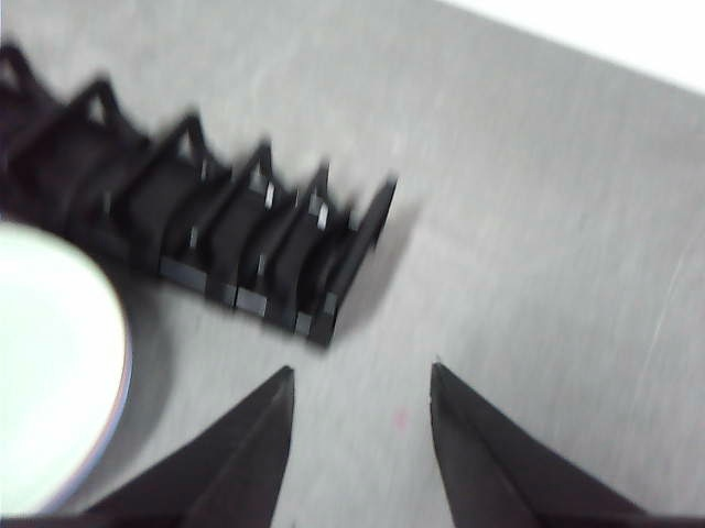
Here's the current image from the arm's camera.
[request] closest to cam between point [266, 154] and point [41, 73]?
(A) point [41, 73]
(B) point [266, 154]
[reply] (B) point [266, 154]
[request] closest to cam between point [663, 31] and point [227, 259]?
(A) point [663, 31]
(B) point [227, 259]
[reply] (B) point [227, 259]
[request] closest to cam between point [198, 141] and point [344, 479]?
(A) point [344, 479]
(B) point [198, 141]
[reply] (A) point [344, 479]
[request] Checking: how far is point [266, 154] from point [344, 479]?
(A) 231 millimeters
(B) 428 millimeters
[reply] (A) 231 millimeters
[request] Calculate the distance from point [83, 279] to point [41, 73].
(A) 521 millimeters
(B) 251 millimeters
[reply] (B) 251 millimeters
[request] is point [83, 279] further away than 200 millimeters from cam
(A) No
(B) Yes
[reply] (B) Yes
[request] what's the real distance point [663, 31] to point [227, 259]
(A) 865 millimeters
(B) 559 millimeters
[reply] (B) 559 millimeters
